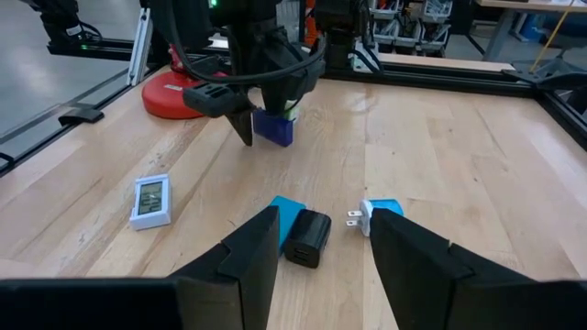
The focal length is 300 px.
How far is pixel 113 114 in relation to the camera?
0.46 meters

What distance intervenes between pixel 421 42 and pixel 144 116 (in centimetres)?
204.7

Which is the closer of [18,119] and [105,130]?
[105,130]

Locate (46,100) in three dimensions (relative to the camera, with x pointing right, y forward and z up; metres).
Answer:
(-1.786, 2.123, 0.490)

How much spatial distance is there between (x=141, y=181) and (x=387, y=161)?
0.29 m

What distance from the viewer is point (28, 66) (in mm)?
2573

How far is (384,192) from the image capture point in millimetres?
337

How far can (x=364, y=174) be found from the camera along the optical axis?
361 millimetres

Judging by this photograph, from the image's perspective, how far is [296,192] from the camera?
335 mm

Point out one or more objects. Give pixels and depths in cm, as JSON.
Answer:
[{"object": "card", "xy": [286, 215], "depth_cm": 28.5}, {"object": "charger", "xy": [307, 236], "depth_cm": 25.2}]

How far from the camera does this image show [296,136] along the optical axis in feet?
1.39

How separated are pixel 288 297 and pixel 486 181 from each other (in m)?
0.28

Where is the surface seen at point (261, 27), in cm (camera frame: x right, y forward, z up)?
(-3.4, 30.7, 14.6)

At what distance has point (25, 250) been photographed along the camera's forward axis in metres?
0.27

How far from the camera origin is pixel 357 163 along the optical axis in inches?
14.86

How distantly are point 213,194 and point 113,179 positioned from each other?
12.4cm

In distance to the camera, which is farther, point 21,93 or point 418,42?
point 21,93

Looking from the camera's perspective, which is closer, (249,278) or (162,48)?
(249,278)
